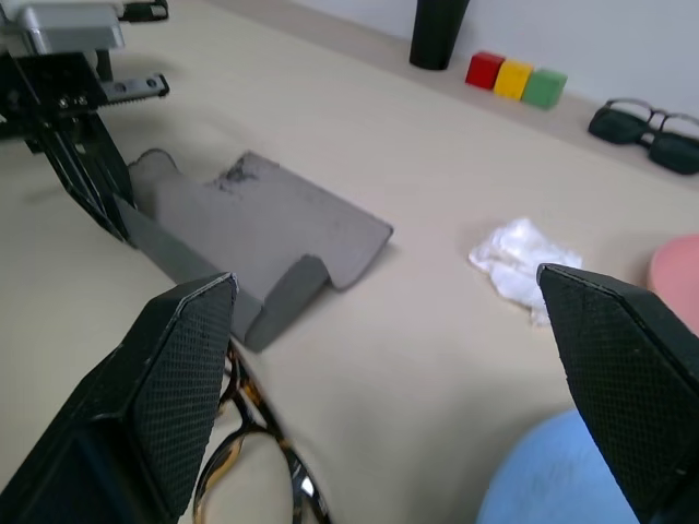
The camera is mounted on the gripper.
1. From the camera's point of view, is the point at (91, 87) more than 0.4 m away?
nope
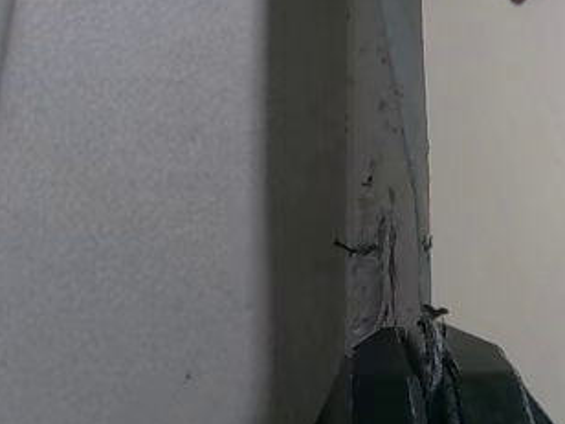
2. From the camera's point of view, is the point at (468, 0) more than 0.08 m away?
yep
